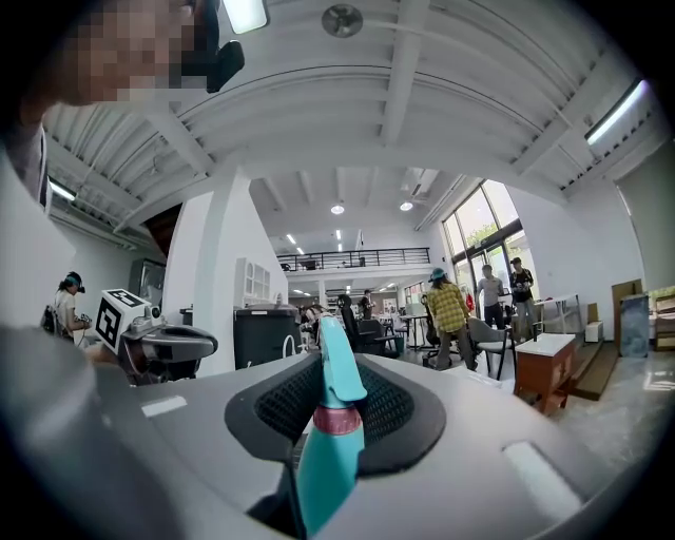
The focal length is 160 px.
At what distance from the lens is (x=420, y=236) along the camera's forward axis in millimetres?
7310

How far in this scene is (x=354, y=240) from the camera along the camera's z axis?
873.4 cm

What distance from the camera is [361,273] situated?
692.6cm

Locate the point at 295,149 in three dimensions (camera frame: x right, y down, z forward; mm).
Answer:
(-388, -1154, 1229)

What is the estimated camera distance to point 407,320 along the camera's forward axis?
3.412 m

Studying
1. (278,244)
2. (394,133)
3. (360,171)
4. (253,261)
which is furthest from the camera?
(278,244)

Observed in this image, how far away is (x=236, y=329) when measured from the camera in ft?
3.983

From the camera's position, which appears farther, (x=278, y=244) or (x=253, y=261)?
(x=278, y=244)

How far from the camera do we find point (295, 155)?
1.233 meters

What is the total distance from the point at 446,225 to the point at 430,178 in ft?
7.529

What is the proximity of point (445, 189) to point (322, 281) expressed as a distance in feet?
19.909

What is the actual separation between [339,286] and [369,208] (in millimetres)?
4222

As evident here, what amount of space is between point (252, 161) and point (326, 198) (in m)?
6.363

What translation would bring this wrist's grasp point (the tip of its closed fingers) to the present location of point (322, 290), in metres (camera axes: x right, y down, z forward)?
(-0.679, 0.695, 6.869)

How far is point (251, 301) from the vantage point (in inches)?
102.24

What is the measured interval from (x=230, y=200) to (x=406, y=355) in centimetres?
360.9

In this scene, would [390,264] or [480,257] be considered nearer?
[480,257]

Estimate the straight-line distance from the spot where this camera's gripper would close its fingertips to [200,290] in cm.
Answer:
134.4

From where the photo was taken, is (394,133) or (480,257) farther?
(480,257)

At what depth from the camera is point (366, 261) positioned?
7.321m

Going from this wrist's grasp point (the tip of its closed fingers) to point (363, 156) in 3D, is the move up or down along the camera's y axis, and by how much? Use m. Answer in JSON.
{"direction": "up", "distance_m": 1.153}

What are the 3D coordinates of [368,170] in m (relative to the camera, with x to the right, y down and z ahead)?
(1.173, -3.933, 5.374)

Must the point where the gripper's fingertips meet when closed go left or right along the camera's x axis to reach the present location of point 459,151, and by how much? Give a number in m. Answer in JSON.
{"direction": "right", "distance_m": 1.317}

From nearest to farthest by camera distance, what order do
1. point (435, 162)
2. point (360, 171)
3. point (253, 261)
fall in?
point (435, 162)
point (253, 261)
point (360, 171)

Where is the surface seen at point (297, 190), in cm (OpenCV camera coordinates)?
(-175.7, -368.7, 645.7)

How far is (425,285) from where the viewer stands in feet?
24.422

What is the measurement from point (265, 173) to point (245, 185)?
237 mm
